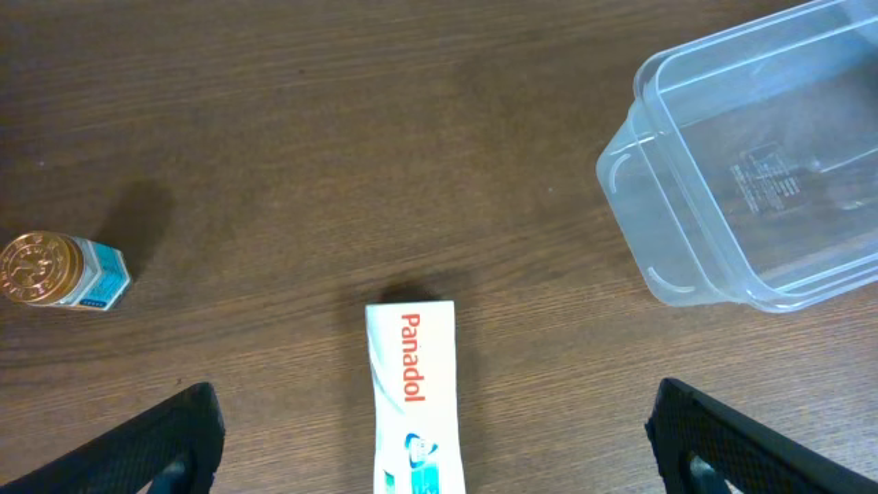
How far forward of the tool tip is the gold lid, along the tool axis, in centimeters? 13.4 cm.
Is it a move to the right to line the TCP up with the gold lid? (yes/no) no
